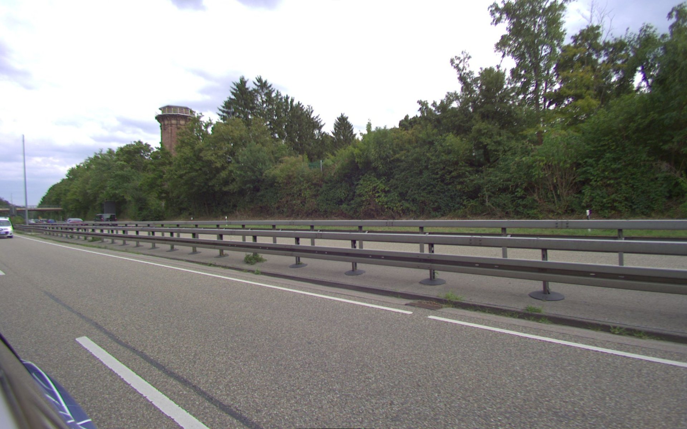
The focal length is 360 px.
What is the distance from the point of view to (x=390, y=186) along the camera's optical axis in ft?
94.5

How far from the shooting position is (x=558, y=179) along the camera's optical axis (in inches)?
803

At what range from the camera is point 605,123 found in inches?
732

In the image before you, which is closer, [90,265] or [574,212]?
[90,265]

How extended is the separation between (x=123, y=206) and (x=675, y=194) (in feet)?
278

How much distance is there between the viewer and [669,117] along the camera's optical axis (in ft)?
54.6

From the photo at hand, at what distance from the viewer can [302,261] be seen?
32.1ft

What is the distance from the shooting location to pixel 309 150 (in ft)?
195

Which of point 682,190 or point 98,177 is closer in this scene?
point 682,190

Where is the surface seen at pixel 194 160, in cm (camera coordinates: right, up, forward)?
(-1828, 649, 4529)

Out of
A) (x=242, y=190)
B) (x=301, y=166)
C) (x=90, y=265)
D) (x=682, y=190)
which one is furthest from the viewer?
(x=242, y=190)

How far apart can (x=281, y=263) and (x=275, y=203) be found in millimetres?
28229

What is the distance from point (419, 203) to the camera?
85.5ft

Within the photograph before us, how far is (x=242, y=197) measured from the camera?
4441cm

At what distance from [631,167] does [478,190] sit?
8250 millimetres

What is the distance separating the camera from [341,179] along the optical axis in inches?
1260

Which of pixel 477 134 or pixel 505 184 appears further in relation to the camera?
pixel 477 134

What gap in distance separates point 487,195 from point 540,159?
3706 millimetres

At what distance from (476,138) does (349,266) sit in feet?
61.5

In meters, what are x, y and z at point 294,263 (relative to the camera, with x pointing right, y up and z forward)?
(-1.24, -1.38, 10.10)

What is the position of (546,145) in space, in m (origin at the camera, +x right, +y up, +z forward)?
(12.11, 3.85, 20.75)

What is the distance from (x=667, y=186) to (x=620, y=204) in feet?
6.31

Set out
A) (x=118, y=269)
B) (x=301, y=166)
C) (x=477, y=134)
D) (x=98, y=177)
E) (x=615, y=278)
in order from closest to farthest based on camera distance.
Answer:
(x=615, y=278)
(x=118, y=269)
(x=477, y=134)
(x=301, y=166)
(x=98, y=177)
